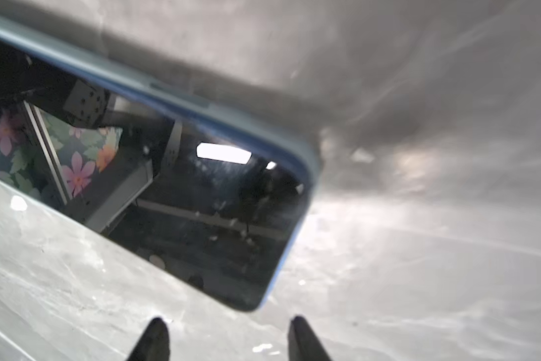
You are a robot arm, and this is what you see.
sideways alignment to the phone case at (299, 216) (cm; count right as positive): +3
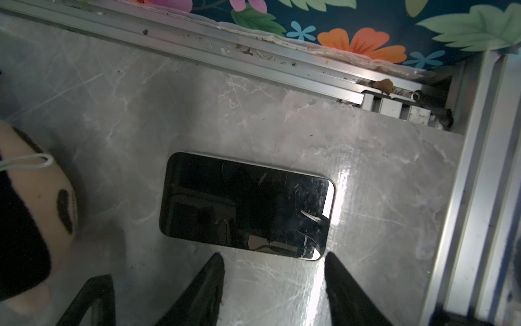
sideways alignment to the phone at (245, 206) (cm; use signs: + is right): -2
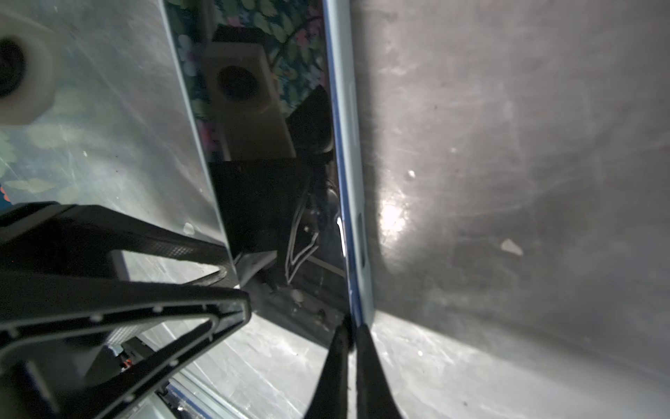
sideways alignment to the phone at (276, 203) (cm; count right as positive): -3
